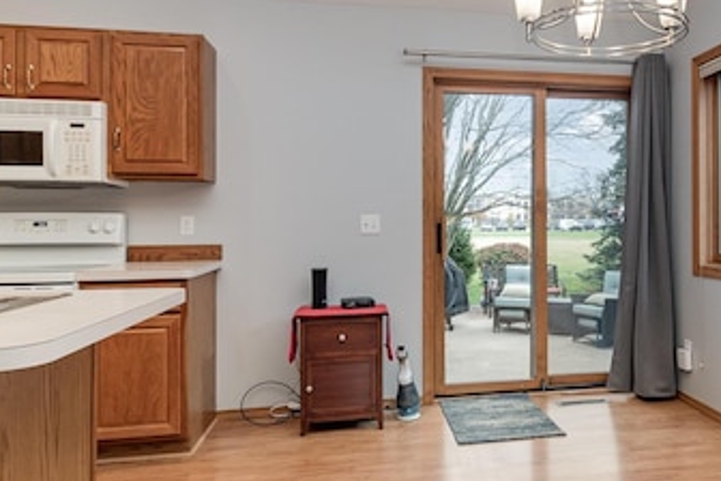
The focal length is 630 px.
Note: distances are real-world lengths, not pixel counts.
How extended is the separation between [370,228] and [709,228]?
209 cm

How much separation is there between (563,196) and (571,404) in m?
1.36

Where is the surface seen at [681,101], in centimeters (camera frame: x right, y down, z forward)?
(203, -88, 362)

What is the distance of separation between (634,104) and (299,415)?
2.84m

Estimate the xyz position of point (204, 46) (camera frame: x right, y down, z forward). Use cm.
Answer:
(-81, -107, 363)

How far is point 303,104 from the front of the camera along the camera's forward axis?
390 cm

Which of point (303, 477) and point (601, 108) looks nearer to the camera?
point (303, 477)

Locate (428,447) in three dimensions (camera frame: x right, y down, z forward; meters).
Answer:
(0.36, 1.05, 3.22)

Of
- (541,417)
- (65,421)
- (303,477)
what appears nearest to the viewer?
(65,421)

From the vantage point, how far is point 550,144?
13.3ft

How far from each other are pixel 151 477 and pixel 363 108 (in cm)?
224

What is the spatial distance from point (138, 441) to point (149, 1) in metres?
2.40

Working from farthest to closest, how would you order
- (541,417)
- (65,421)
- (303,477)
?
1. (541,417)
2. (303,477)
3. (65,421)

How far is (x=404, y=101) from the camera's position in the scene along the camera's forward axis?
3902mm

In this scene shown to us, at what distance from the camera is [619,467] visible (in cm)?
276

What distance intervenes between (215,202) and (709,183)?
9.67ft

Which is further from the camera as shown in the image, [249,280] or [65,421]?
[249,280]

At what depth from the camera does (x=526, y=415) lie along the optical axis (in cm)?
358

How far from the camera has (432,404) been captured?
3943 millimetres

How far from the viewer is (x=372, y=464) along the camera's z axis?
10.1ft

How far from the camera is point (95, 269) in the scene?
11.5 feet

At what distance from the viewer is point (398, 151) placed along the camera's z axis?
12.8 feet
